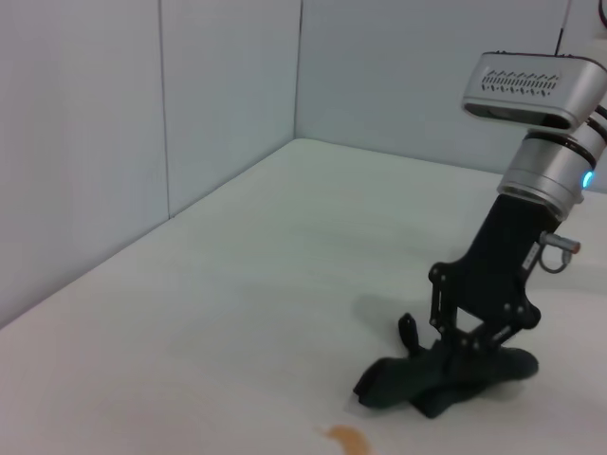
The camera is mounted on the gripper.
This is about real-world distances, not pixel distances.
how far is it point 156,299 to point 193,407

15.3 centimetres

By how much does the camera's distance to point 165,150 exceed its distance to point 252,374?

19.9 centimetres

Point 156,299 and point 328,54: which of them is farther from the lens?

Point 328,54

Where along the depth axis is point 469,54, counting from the camera?

88.0 centimetres

Verify: point 193,407 has smaller depth from the camera than point 254,121. (yes/no)

Yes

If I drew a straight line from point 469,54 to point 165,150, how long would it be?

49.2 centimetres

How far apart, point to point, are point 252,374 and point 254,121?

49.4 centimetres

